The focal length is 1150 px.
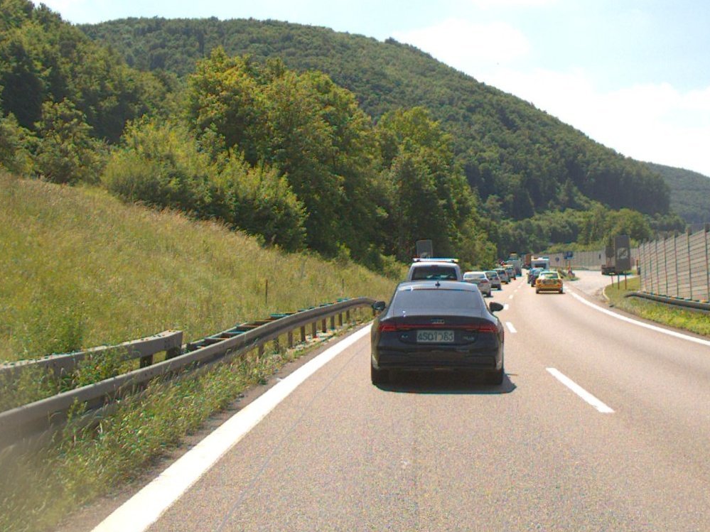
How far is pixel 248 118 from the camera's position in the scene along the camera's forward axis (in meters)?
78.1

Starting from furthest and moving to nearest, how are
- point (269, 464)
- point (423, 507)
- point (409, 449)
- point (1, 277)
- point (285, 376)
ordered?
point (1, 277) > point (285, 376) > point (409, 449) > point (269, 464) > point (423, 507)

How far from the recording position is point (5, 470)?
7053 millimetres

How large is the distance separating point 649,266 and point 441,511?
56.1m

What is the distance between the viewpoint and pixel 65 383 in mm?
9041

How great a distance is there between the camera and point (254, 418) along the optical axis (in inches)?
484

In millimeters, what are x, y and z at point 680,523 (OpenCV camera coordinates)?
(2032, 1534, 7072)

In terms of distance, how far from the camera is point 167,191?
61.1 metres

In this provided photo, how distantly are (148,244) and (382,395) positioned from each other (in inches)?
865

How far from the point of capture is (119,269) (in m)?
29.1

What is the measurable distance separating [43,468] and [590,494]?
3.70 metres

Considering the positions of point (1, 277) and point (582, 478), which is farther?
point (1, 277)

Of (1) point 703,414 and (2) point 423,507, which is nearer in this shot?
(2) point 423,507

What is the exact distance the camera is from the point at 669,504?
7.64 m

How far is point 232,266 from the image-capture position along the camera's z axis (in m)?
41.4

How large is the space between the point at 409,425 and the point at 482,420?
2.64ft

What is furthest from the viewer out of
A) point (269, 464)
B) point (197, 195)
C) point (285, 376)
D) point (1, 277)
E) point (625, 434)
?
point (197, 195)

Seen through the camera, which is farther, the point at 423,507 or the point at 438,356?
the point at 438,356

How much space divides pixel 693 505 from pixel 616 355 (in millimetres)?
14539

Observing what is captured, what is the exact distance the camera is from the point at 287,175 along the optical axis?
6882 centimetres

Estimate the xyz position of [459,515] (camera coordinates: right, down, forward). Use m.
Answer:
(0.67, 1.52, 7.30)

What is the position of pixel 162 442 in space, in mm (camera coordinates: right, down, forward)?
(-1610, 1414, 9721)

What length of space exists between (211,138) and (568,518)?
209ft
